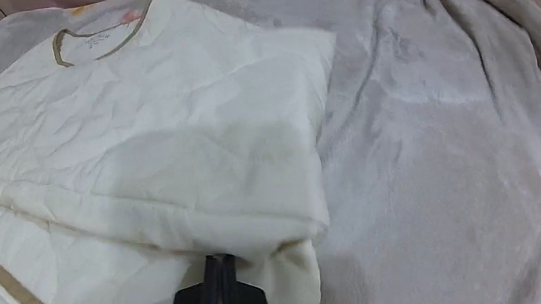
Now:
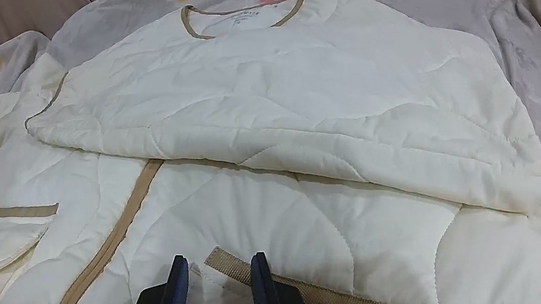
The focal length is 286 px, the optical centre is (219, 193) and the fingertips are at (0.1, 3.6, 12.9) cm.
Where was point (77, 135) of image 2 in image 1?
out of view
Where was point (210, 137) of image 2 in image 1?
[1, 187]
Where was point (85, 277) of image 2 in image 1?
out of view
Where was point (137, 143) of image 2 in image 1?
out of view
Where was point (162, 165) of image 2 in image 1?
out of view
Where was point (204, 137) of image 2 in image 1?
out of view
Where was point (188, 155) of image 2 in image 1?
out of view
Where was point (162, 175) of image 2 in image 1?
out of view
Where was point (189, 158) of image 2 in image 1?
out of view
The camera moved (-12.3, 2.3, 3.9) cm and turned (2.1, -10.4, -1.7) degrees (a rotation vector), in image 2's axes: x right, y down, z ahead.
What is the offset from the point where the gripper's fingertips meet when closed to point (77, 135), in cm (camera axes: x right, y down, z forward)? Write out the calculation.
Match in image 1: out of view, so can't triangulate
Depth by eye ≈ 20.8 cm
Right of the camera ≈ -11.5 cm
Down from the camera ≈ -4.7 cm
Offset = (right, down, depth) - fingertips = (-11.5, -4.7, 20.8) - (0.1, 3.6, 12.9) = (-11.6, -8.3, 7.9) cm
If I closed now, would that point be between the fingertips? no
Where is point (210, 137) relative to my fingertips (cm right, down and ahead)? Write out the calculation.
Match in image 1: (1, 187)
Lens distortion: too large to triangulate
Depth by eye ≈ 15.2 cm
Right of the camera = (x - centre x) × depth / focal length = (210 - 219) × 15.2 / 286 = -0.5 cm
Down from the camera = (y - centre y) × depth / focal length = (137 - 193) × 15.2 / 286 = -3.0 cm
Offset = (right, down, depth) - fingertips = (-0.5, -3.0, 15.2) - (0.1, 3.6, 12.9) = (-0.6, -6.6, 2.3) cm
If I closed now, would that point be between the fingertips? no
